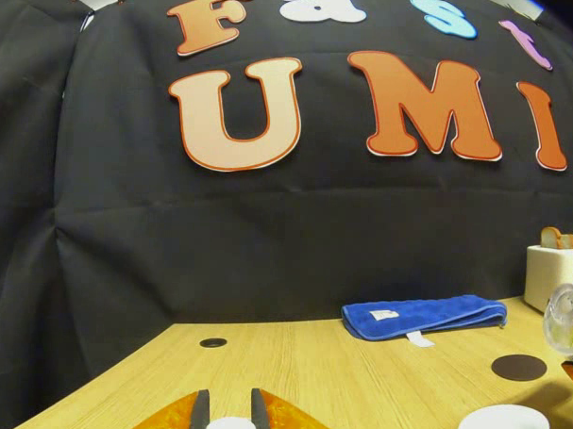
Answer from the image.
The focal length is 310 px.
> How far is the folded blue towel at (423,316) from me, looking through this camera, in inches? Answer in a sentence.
The distance from the camera to the folded blue towel at (423,316) is 22.3 inches.
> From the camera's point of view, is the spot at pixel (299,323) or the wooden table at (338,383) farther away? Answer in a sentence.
Comparing the wooden table at (338,383) with the spot at pixel (299,323), the object at greater depth is the spot at pixel (299,323).
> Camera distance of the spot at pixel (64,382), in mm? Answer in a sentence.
From the viewpoint of this photo, the spot at pixel (64,382) is 454 millimetres away.
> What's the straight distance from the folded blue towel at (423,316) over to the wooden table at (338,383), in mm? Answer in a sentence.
The distance of the folded blue towel at (423,316) from the wooden table at (338,383) is about 298 millimetres.
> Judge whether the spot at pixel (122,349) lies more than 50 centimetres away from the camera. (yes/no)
yes
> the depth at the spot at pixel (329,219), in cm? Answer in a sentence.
From the lens, the spot at pixel (329,219) is about 67.2 centimetres away.
